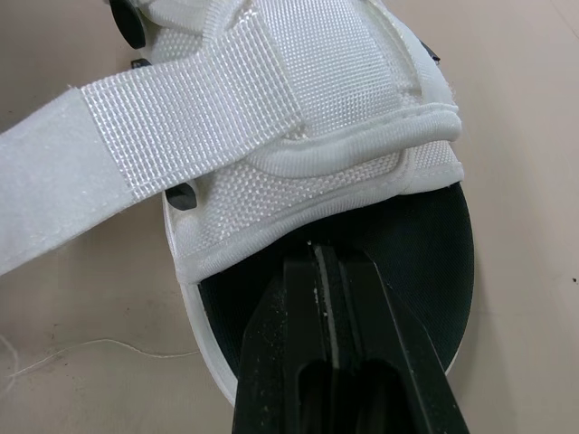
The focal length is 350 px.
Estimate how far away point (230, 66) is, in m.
0.078
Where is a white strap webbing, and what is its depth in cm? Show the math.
Pixel: (125, 137)
Edges: (98, 81), (152, 194)
Span in pixels = √((152 − 98)² + (194 − 81)²) = 125 px
Real span ≈ 2.6 cm
Distance from the camera = focal length × real span ÷ span in pixels = 350 × 2.6 ÷ 125 = 7.3 cm
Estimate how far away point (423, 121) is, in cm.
8.7
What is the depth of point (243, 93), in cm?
7.8
